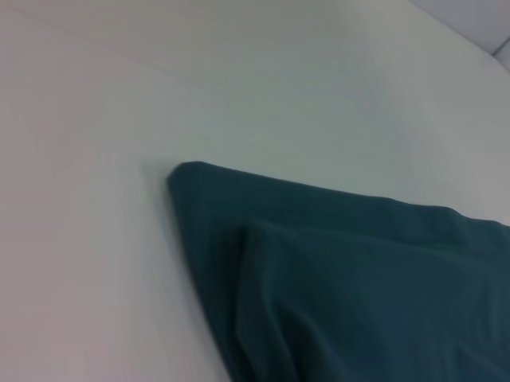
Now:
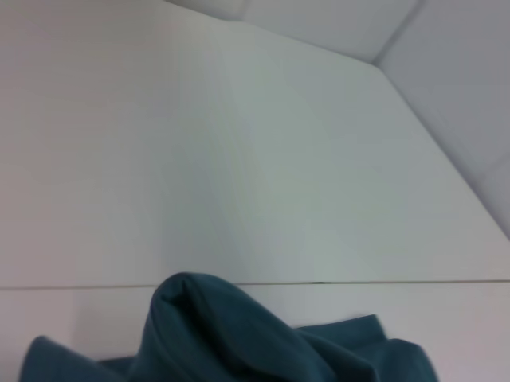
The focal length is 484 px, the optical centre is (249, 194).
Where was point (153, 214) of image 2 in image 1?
[320, 85]
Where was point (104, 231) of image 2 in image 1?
[279, 80]
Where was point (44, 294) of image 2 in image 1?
[229, 105]
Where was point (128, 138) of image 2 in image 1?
[290, 19]
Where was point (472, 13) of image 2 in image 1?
out of view
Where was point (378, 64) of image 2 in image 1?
[497, 56]
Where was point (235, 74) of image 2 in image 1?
[376, 12]
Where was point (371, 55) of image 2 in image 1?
[494, 46]
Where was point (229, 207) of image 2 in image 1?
[388, 109]
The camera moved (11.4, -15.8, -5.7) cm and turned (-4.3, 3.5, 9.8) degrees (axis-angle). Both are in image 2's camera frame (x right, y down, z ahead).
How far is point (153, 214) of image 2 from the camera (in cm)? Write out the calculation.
Same point in image 1: (320, 85)
Lens distortion: small
With the camera's turn undone = (320, 85) rotated by (4.3, -3.5, -9.8) degrees = (268, 39)
Parallax in y = 39 - 214 = -175 px
Pixels from centre = 39 - 194 = -155 px
Depth = (focal length * move down - pixels from centre * move ahead) / parallax = (484 * (-15.8) - (-155) * (-5.7)) / (-175) = (-7647.2 - 883.5) / (-175) = -8530.7 / (-175) = 48.7 cm
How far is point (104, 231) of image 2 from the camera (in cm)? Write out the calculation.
Same point in image 1: (279, 80)
Lens distortion: small
With the camera's turn undone = (279, 80) rotated by (4.3, -3.5, -9.8) degrees = (226, 40)
Parallax in y = 40 - 231 = -191 px
Pixels from centre = 40 - 194 = -154 px
Depth = (focal length * move down - pixels from centre * move ahead) / parallax = (484 * (-15.8) - (-154) * (-5.7)) / (-191) = (-7647.2 - 877.8) / (-191) = -8525 / (-191) = 44.6 cm
